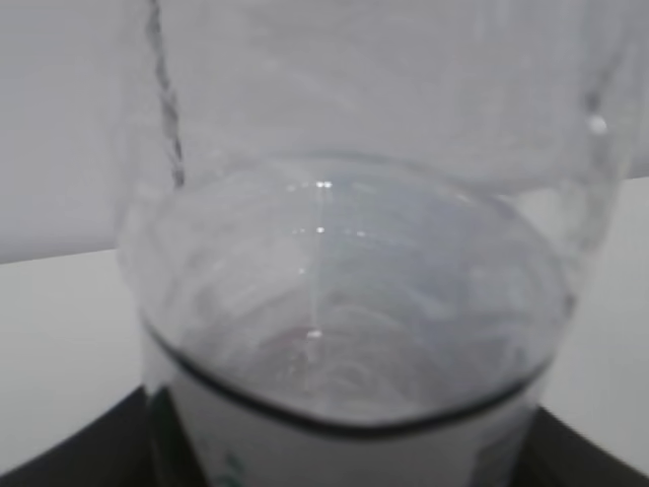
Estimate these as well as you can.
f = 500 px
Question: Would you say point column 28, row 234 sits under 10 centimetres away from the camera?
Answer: nope

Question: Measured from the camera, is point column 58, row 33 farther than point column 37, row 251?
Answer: nope

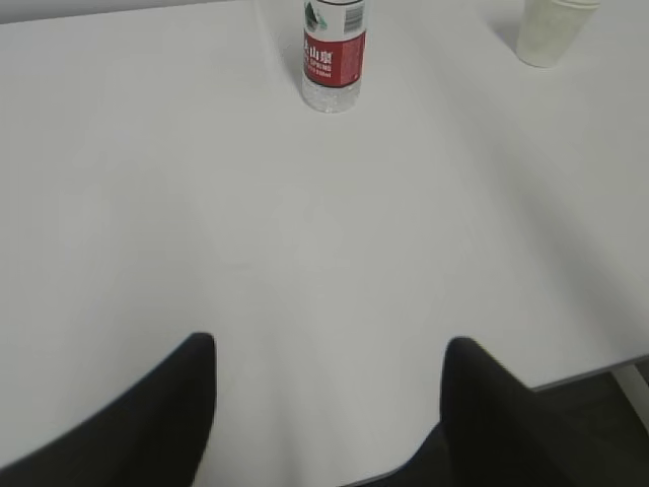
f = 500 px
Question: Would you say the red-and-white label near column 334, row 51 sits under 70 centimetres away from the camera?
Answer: yep

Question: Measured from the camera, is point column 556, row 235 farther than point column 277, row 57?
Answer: nope

